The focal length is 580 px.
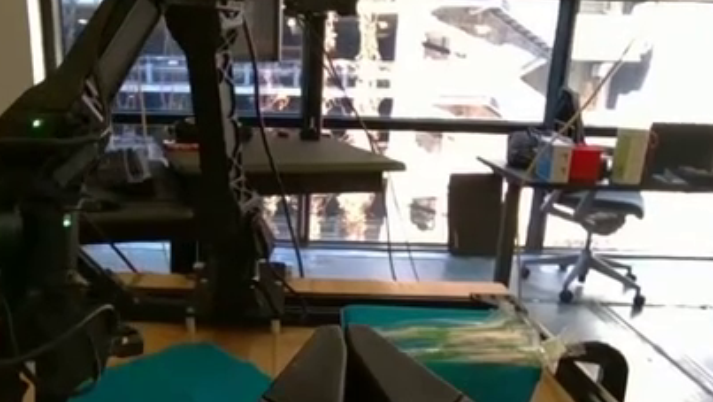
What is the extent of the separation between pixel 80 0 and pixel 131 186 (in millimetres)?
2810

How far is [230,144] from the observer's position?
65.6 cm

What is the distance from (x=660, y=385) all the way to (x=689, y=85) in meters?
2.085

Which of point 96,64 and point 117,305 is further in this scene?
point 117,305

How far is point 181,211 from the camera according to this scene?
1.010m

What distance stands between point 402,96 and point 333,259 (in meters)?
1.093

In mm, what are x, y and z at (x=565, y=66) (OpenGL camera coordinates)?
(1240, 801, -3664)

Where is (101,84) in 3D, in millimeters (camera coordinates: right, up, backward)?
(-209, 96, -457)

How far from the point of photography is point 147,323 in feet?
2.266

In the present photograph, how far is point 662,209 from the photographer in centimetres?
375.2

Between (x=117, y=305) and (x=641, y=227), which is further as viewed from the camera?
(x=641, y=227)

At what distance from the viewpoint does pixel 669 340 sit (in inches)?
112.32

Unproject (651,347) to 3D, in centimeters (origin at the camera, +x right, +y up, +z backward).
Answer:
(136.8, -69.0, -277.2)

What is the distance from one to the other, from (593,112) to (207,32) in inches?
138.80

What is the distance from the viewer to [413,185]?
3704 millimetres

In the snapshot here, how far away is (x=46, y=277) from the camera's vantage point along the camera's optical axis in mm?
407

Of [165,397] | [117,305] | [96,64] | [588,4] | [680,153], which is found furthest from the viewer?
[588,4]

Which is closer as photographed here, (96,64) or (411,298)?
(96,64)

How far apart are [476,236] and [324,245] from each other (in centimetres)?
96.2

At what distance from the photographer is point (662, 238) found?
3.784m

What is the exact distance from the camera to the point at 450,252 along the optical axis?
3662mm

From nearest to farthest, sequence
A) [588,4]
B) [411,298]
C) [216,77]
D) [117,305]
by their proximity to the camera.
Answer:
1. [216,77]
2. [117,305]
3. [411,298]
4. [588,4]

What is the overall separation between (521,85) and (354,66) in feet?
3.346
